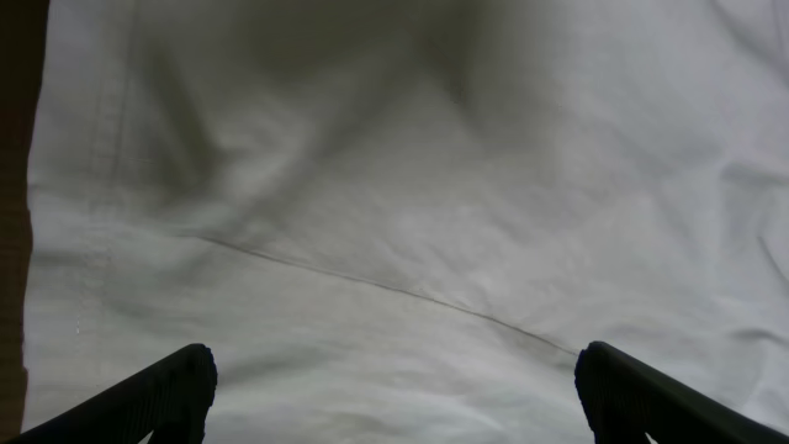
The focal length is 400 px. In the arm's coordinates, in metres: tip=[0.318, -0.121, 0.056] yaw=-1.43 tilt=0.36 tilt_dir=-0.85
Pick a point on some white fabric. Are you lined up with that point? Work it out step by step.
White fabric: at (387, 193)
Going straight down, the gripper lands at: (343, 267)
Gap right in the image ≈ 0.017 m
Gap up in the image ≈ 0.029 m
Image right, in the arm's axes = (cos(yaw), sin(yaw)) = (cos(-1.43), sin(-1.43)) = (0.140, -0.990)
Image up, in the arm's axes = (-sin(yaw), cos(yaw)) = (0.990, 0.140)
Move = gap right × image right + gap up × image up = 0.017 × (0.140, -0.990) + 0.029 × (0.990, 0.140) = (0.031, -0.013) m
Target = tip + move = (0.318, -0.121) + (0.031, -0.013) = (0.349, -0.134) m
Distance to move = √(0.031² + (-0.013)²) = 0.034 m
Lined up (within 0.02 m)? 0.034 ≥ 0.02, so no
